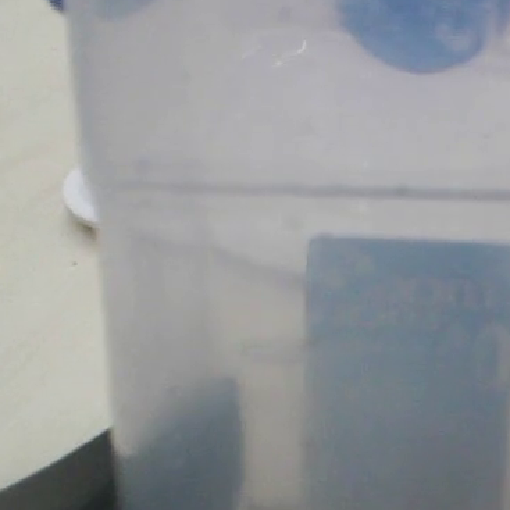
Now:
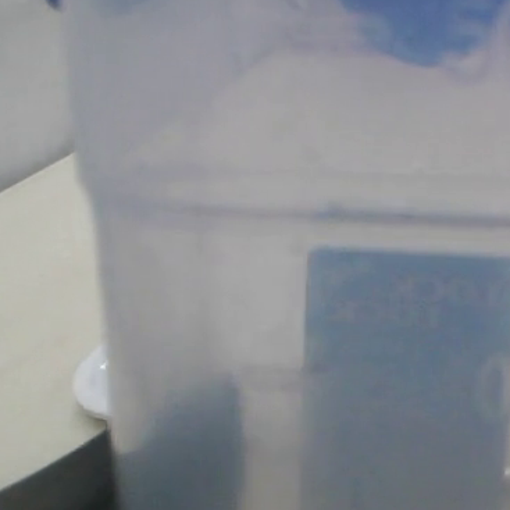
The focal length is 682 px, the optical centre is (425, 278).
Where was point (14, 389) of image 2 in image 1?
[5, 190]
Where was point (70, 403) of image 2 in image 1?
[64, 209]
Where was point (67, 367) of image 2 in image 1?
[61, 174]
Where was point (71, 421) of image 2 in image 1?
[66, 227]
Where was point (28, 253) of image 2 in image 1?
[18, 56]
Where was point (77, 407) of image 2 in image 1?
[72, 214]
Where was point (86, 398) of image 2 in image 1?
[82, 204]
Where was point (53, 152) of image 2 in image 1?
out of view
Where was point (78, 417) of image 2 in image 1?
[74, 223]
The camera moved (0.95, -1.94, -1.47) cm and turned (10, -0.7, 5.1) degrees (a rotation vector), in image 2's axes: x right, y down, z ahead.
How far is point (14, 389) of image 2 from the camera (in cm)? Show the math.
Match in image 1: (5, 190)
Lens distortion: too large to triangulate
Depth ≈ 30.4 cm
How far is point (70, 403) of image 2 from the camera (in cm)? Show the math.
Match in image 1: (64, 209)
Lens distortion: too large to triangulate
Depth ≈ 29.4 cm
